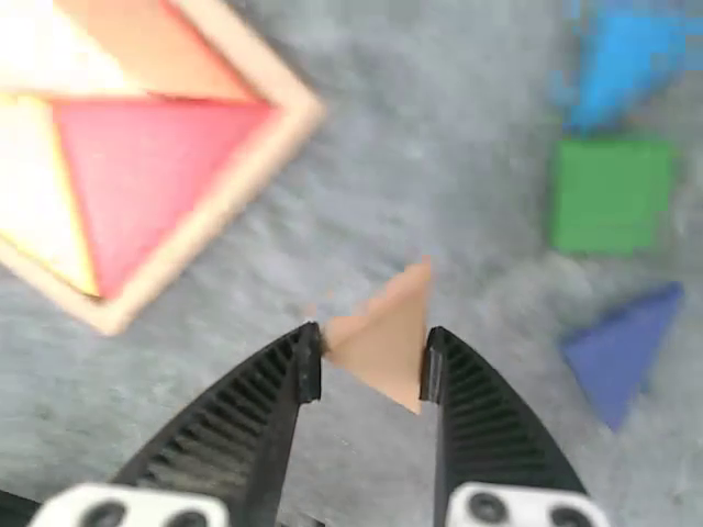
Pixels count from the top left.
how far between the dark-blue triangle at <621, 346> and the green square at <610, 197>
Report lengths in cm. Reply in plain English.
roughly 6.3 cm

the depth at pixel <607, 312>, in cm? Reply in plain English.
Roughly 19.1 cm.

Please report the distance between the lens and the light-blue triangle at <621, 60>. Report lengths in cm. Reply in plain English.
About 14.8 cm from the camera.

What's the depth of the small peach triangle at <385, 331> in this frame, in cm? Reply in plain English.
Around 13.1 cm.

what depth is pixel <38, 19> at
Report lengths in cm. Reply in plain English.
Somewhere near 14.9 cm.

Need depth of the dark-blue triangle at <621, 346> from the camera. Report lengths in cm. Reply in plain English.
It's about 19.1 cm away.

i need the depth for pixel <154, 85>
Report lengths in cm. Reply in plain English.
Maybe 15.2 cm.

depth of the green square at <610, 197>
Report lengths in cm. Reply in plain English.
Somewhere near 16.4 cm.

